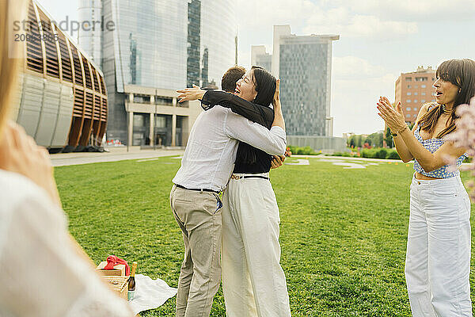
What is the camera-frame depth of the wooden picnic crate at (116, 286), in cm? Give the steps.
Opposite edges: (103, 277), (128, 277)
True size across the view ≈ 21.9 cm
Apparent size = 128 - 103 = 25 px
Focal length ≈ 390 px
Distance from the camera = focal length × true size / apparent size = 390 × 21.9 / 25 = 341.6 cm
